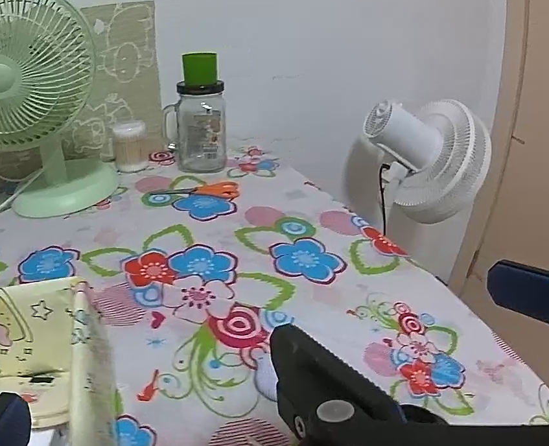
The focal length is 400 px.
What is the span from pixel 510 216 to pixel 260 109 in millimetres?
912

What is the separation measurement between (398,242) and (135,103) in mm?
900

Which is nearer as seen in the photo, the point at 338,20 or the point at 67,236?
the point at 67,236

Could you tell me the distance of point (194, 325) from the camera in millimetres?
331

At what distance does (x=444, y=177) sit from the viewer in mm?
764

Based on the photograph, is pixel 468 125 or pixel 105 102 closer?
pixel 105 102

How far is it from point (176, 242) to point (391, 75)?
0.729 meters

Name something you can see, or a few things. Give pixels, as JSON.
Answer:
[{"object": "yellow cartoon-print box", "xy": [95, 369]}]

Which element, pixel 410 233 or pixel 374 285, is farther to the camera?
pixel 410 233

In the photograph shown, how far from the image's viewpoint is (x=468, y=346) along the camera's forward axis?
13.29 inches

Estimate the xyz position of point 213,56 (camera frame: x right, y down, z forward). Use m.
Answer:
(-0.079, -0.250, 0.554)

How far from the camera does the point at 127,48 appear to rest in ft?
1.971

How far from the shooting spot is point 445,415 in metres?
0.267

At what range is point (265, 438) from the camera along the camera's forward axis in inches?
9.65

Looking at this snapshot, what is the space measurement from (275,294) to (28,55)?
0.370 meters

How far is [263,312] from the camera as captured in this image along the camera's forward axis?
352 mm

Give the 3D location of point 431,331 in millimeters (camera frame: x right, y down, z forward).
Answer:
(153, 96, 351)

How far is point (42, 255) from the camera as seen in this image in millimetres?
399
